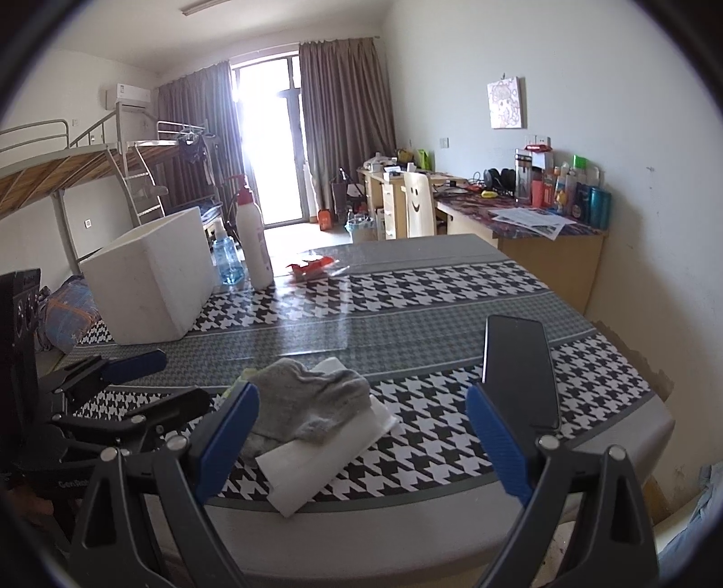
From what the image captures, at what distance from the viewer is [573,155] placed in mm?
730

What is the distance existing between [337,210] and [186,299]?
10.039 feet

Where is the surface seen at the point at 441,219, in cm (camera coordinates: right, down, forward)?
(31.2, -34.7, 101.3)

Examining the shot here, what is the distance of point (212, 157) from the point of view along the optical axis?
2.77 metres

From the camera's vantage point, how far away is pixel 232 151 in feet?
9.57

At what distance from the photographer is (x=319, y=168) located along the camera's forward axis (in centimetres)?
325.6

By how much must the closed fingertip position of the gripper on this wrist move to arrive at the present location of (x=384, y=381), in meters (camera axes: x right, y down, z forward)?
(0.020, 0.032, 0.120)

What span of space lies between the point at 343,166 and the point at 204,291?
11.166 ft

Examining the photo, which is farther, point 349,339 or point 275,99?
point 275,99

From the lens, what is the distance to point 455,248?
1.721 ft

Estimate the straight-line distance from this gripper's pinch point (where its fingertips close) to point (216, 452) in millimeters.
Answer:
76

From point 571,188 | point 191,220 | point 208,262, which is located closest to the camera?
point 191,220

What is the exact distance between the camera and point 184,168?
9.505ft

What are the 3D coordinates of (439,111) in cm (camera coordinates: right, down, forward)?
(63.2, -160.0, 177.5)

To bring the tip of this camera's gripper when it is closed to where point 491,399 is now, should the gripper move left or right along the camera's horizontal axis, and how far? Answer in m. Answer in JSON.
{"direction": "right", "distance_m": 0.048}

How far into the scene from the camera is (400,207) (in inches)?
68.41

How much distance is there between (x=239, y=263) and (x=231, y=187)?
3378 millimetres

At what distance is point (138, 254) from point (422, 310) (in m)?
0.37

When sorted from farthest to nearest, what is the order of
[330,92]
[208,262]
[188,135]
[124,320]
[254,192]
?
[254,192], [330,92], [188,135], [208,262], [124,320]

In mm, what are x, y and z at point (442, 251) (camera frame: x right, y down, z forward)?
(157, -111, 516)

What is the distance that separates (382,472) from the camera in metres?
0.17

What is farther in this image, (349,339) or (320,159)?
(320,159)

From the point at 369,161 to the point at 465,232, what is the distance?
241.3cm

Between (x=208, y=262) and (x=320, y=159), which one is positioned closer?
(x=208, y=262)

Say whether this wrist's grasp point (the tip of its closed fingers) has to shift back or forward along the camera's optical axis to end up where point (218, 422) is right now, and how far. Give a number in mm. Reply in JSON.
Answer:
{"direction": "back", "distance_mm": 49}

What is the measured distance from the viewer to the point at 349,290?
0.41m

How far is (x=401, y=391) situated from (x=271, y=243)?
3202mm
